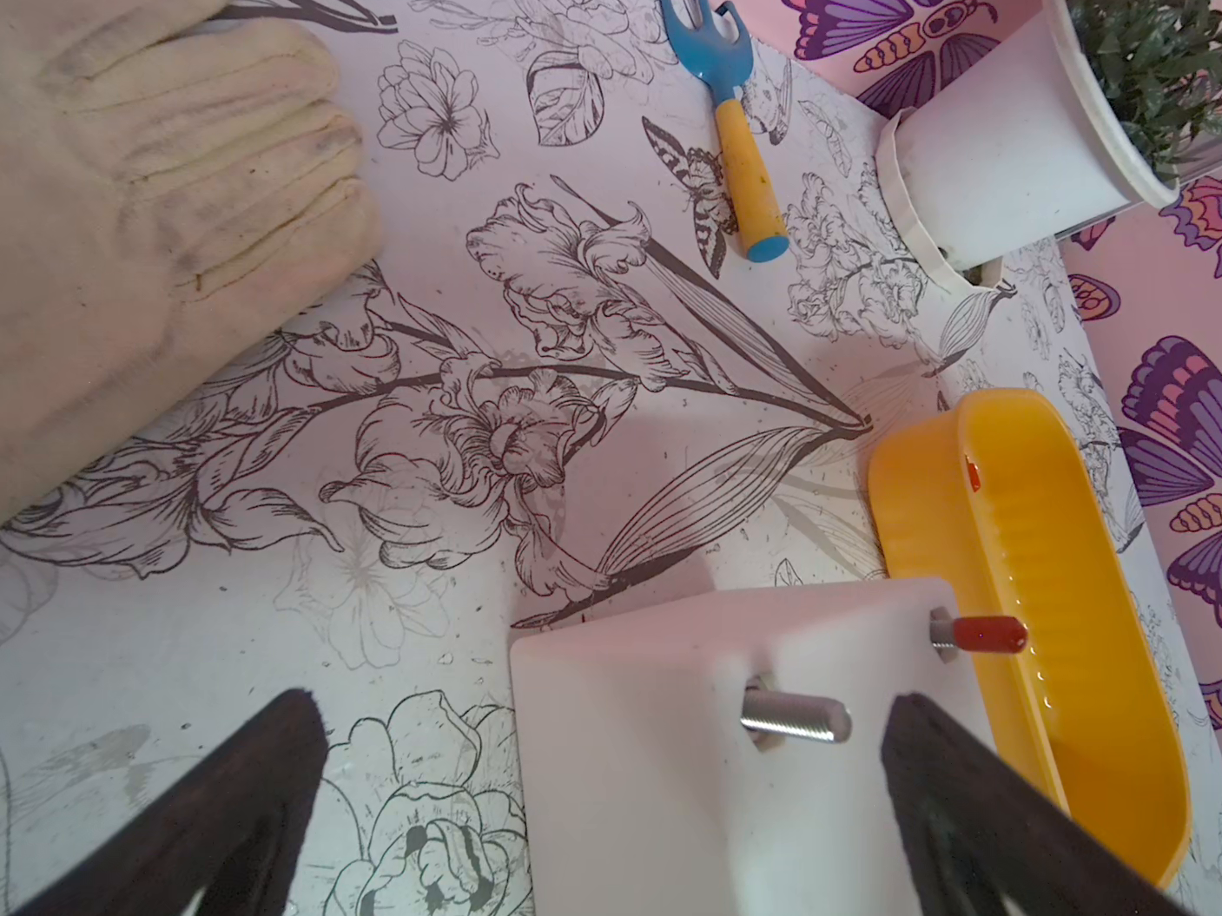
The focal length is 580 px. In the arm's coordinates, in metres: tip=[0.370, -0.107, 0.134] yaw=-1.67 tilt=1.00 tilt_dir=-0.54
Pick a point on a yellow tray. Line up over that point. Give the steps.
Yellow tray: pixel (1014, 537)
Where the gripper would land: (402, 693)
Error right in the picture ≈ 0.410 m
Error up in the picture ≈ 0.080 m
Picture right, in the arm's axes = (cos(yaw), sin(yaw)) = (cos(-1.67), sin(-1.67)) = (-0.099, -0.995)
Picture up, in the arm's axes = (-sin(yaw), cos(yaw)) = (0.995, -0.099)
Move = error right · picture right + error up · picture up = 0.410 · (-0.099, -0.995) + 0.080 · (0.995, -0.099) = (0.039, -0.416) m
Target = tip + move = (0.370, -0.107) + (0.039, -0.416) = (0.409, -0.523) m
Distance to move = √(0.039² + (-0.416)²) = 0.418 m
Already lined up (within 0.02 m)? 0.418 ≥ 0.02, so no
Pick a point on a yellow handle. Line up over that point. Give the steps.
Yellow handle: pixel (743, 161)
Where the gripper would land: (402, 693)
Error right in the picture ≈ 0.162 m
Error up in the picture ≈ 0.270 m
Picture right, in the arm's axes = (cos(yaw), sin(yaw)) = (cos(-1.67), sin(-1.67)) = (-0.099, -0.995)
Picture up, in the arm's axes = (-sin(yaw), cos(yaw)) = (0.995, -0.099)
Move = error right · picture right + error up · picture up = 0.162 · (-0.099, -0.995) + 0.270 · (0.995, -0.099) = (0.253, -0.188) m
Target = tip + move = (0.370, -0.107) + (0.253, -0.188) = (0.623, -0.295) m
Distance to move = √(0.253² + (-0.188)²) = 0.315 m
Already lined up (within 0.02 m)? 0.315 ≥ 0.02, so no
